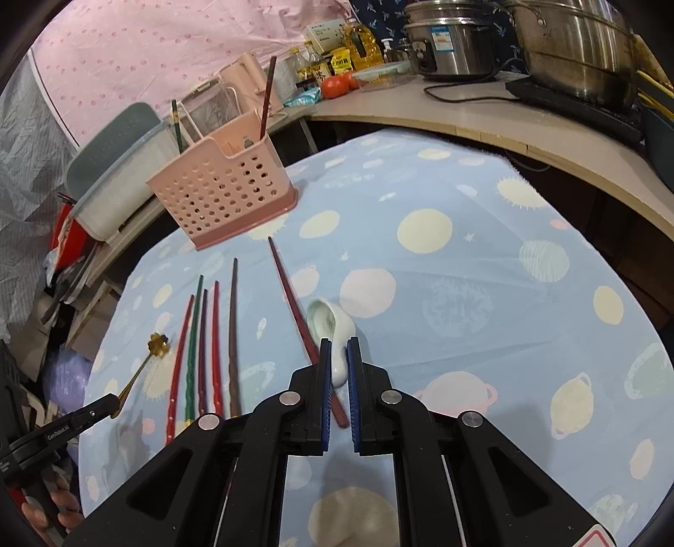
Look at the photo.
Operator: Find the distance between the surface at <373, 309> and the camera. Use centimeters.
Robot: ~19.6 cm
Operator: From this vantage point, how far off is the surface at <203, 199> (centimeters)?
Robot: ~31.4 cm
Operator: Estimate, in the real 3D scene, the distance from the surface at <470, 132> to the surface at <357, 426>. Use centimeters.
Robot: ~38.5 cm
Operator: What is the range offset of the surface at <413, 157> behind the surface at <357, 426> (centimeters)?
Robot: ~26.8 cm
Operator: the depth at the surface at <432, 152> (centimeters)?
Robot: ~32.8 cm
